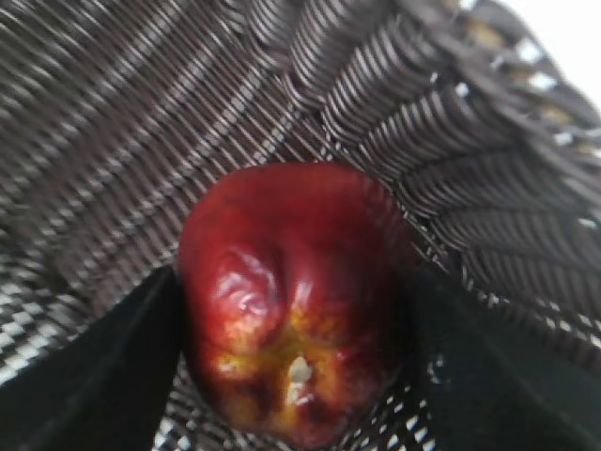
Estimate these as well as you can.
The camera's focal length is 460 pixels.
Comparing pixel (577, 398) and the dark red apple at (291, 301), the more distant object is the dark red apple at (291, 301).
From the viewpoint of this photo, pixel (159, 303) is 9.6 centimetres away.
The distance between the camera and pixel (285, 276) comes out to 9.7 centimetres.
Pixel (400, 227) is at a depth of 12.2 centimetres.
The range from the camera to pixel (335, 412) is 10.1 centimetres.
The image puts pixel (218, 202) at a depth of 11.3 centimetres.
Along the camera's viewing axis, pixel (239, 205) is 10.9 centimetres out.
